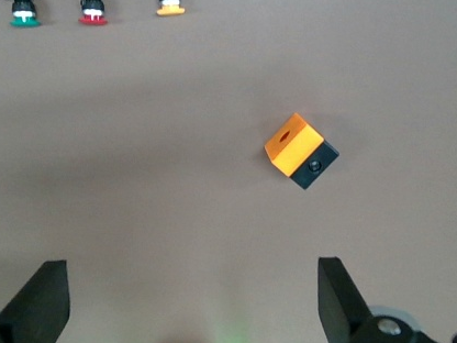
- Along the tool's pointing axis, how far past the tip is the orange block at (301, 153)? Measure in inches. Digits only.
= 16.3
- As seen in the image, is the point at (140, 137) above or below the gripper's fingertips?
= above
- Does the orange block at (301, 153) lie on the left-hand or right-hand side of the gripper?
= right
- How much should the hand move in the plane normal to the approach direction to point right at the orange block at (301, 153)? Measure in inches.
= right: 4.9, down: 1.8
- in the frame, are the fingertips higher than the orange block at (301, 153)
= no
